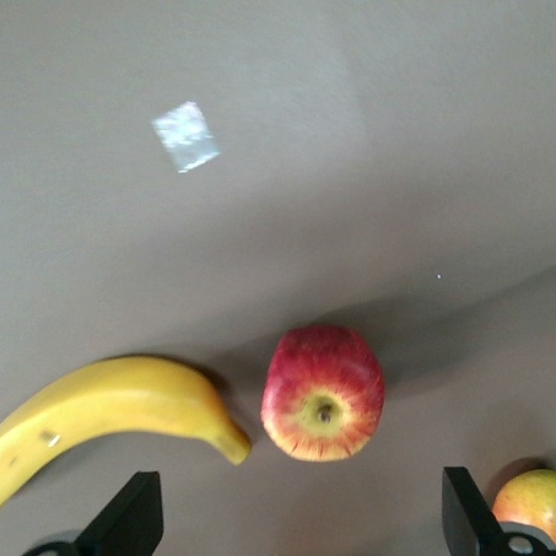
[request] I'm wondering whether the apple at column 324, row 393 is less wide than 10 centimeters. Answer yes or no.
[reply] yes
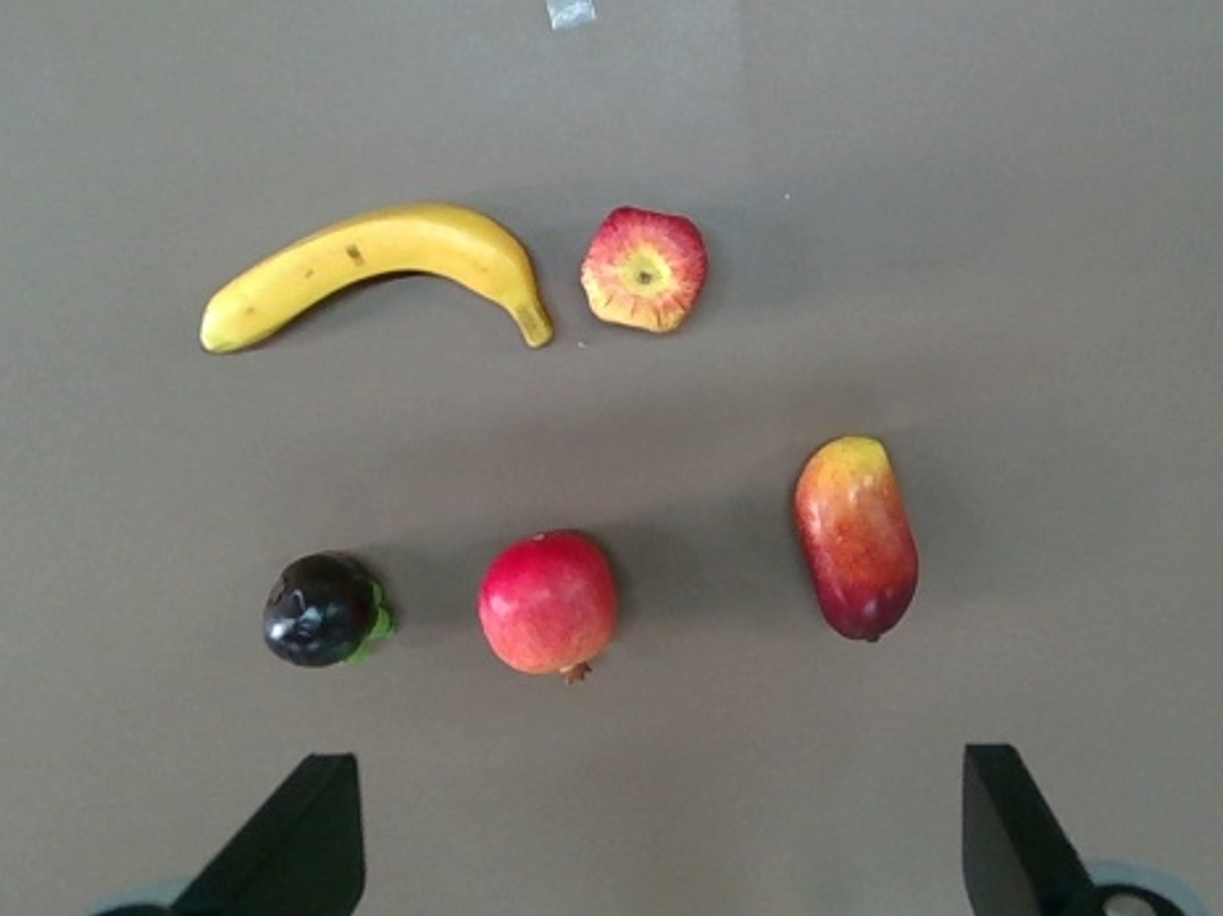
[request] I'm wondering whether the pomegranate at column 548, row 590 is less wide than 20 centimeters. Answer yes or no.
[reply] yes
